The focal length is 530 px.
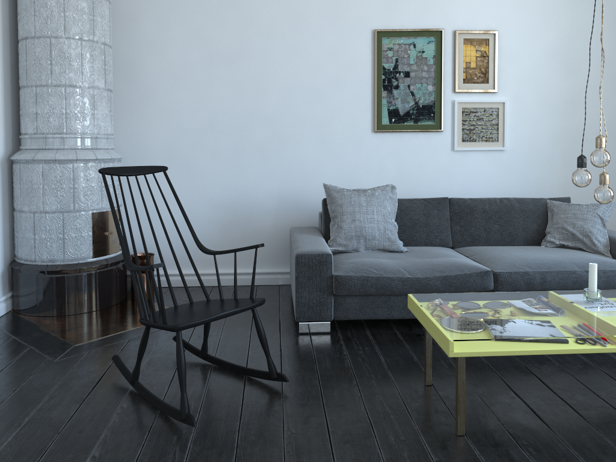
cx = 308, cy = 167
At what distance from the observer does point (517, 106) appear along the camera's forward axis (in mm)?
4308

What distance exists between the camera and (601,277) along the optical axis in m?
3.16

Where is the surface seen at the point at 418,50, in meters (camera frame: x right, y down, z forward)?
(0.88, -0.94, 4.24)

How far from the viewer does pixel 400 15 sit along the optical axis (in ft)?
13.8

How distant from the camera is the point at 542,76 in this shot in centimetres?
431

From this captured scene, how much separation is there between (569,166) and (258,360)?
307cm

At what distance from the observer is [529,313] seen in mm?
10093

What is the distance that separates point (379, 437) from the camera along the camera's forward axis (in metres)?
2.01

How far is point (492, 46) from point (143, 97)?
9.21ft

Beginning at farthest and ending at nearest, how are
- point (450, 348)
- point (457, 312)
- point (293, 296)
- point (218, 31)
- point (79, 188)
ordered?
point (457, 312), point (218, 31), point (79, 188), point (293, 296), point (450, 348)

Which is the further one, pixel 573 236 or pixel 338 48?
pixel 338 48

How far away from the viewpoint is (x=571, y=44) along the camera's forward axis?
432 centimetres

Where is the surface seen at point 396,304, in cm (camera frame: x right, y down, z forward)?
(52, 81, 313)

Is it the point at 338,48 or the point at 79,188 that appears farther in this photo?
the point at 338,48

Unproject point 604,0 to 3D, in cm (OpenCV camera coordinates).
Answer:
(242, -136, 432)

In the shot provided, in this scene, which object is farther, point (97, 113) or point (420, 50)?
point (420, 50)

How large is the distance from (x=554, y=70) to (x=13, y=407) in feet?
14.0

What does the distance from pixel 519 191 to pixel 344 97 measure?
1.63 m

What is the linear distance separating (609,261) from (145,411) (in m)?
2.79

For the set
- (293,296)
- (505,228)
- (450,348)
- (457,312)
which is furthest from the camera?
(457,312)

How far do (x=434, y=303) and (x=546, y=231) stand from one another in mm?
7490

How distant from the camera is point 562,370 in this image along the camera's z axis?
260cm

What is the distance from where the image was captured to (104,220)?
3636mm
